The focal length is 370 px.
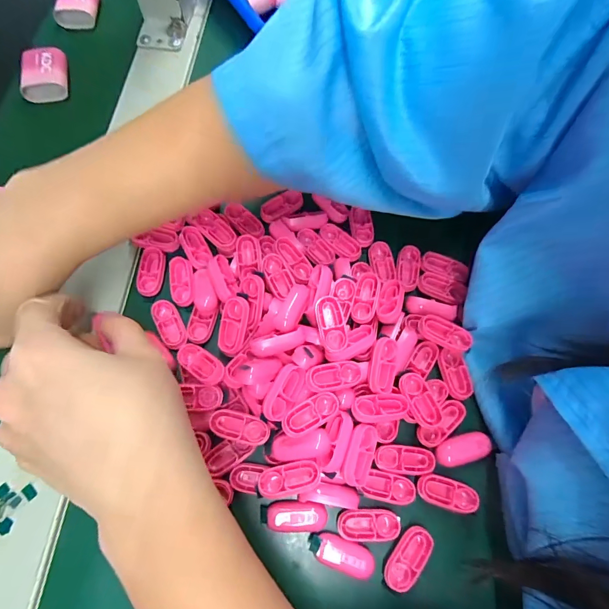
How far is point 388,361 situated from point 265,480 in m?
0.099

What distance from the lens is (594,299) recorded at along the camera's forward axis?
0.653 feet

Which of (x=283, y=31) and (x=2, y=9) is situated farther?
(x=2, y=9)

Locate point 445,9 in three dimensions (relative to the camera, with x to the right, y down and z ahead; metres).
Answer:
(0.062, -0.128, 0.175)

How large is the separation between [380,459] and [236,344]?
111 mm

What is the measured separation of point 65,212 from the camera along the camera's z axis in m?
0.184

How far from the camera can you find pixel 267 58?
0.198 m

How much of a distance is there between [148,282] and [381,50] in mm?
186

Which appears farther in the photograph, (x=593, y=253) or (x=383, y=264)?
(x=383, y=264)

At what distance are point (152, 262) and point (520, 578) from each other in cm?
27.0

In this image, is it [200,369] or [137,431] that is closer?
[137,431]

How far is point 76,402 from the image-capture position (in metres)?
0.150

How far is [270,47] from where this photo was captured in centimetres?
20.0

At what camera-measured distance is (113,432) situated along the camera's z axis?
148 mm

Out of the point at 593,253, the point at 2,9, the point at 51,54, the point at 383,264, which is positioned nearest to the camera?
the point at 593,253

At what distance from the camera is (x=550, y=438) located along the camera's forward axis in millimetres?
175

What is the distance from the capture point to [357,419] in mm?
208

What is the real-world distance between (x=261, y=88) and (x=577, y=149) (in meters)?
0.149

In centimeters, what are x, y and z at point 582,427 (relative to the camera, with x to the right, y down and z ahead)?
(12.1, 5.4, 15.8)

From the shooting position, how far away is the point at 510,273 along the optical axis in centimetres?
21.9

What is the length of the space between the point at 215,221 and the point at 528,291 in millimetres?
201

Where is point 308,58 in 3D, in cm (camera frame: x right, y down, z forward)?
(0.2, -11.8, 19.2)

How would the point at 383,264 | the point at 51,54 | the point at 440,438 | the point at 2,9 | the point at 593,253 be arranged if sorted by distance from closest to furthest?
1. the point at 593,253
2. the point at 440,438
3. the point at 383,264
4. the point at 51,54
5. the point at 2,9
